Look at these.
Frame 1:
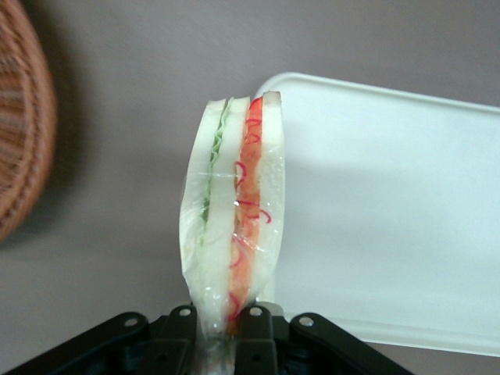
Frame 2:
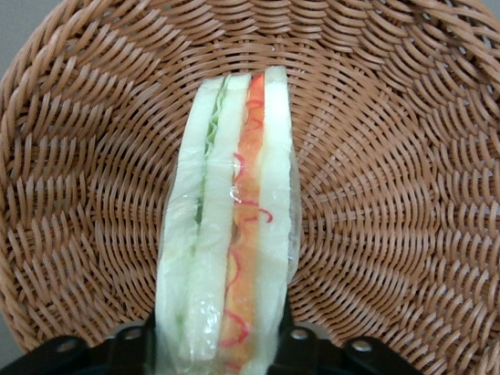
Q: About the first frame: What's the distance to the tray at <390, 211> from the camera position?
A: The tray at <390, 211> sits 308 mm from the camera.
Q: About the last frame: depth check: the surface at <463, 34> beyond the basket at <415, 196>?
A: no
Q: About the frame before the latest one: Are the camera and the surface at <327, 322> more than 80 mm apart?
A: yes
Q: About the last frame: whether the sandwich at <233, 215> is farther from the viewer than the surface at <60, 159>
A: no
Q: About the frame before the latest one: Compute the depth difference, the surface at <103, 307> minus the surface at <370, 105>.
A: The depth offset of the surface at <103, 307> relative to the surface at <370, 105> is 54 mm.
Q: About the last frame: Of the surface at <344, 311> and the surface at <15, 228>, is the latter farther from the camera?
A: no
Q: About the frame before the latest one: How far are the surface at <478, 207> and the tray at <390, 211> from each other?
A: Going straight from the surface at <478, 207> to the tray at <390, 211> covers 91 mm.
